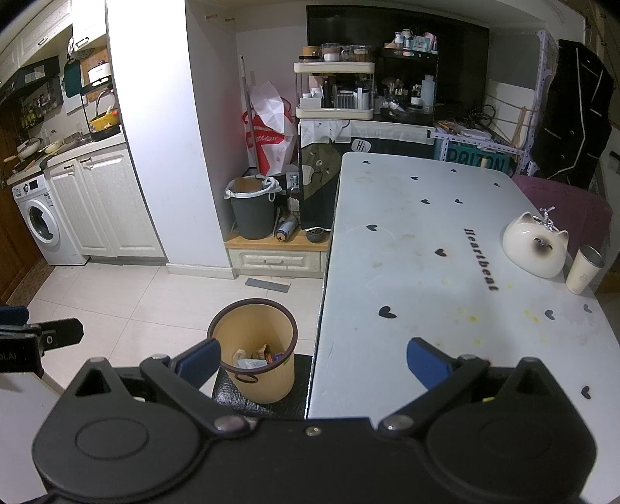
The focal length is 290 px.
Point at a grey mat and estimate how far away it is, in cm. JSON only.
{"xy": [268, 285], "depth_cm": 157.0}
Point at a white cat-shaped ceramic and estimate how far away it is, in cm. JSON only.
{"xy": [537, 248], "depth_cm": 50.7}
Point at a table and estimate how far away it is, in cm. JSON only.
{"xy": [426, 271], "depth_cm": 55.6}
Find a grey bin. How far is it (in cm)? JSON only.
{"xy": [254, 211], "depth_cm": 136.5}
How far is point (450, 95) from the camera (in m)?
1.210
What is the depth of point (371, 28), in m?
1.015
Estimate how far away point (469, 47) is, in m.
1.006
